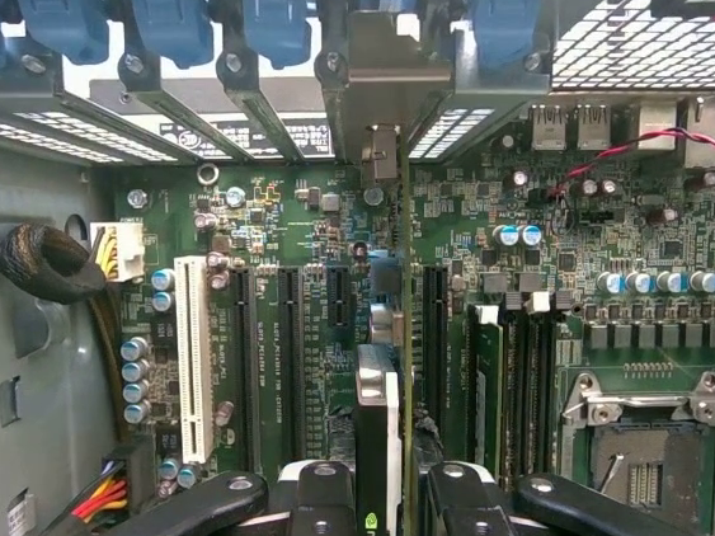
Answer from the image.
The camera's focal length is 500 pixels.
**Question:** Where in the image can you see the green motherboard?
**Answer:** (268, 220)

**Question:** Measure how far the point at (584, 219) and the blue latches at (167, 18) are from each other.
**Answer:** I'd say 17.9 centimeters.

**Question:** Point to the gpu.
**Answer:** (377, 454)

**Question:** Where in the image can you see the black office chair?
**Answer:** There isn't a black office chair in this view.

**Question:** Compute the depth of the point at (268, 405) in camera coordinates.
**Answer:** About 21.8 centimeters.

